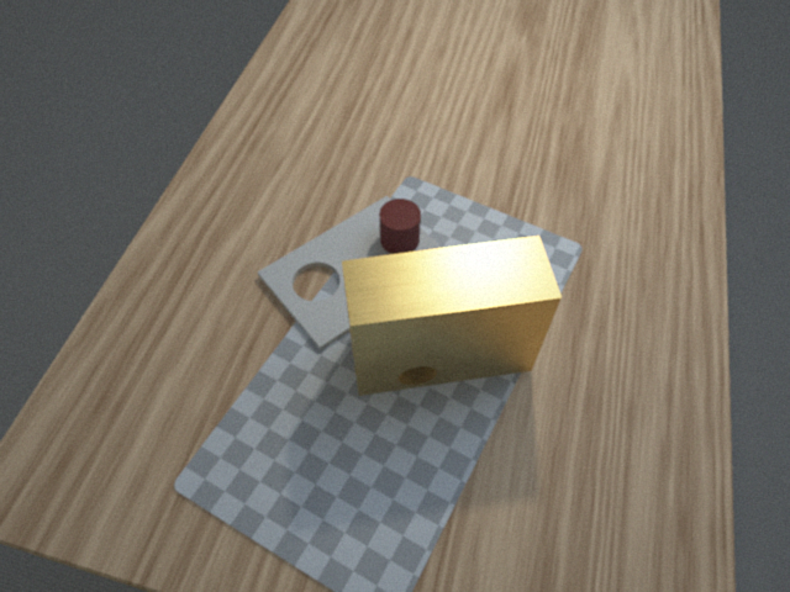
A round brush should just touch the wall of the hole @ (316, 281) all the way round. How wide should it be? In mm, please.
53 millimeters

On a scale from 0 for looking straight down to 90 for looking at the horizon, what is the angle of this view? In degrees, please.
34°

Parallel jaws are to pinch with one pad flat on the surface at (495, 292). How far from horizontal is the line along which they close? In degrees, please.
90°

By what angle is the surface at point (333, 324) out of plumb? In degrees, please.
90°

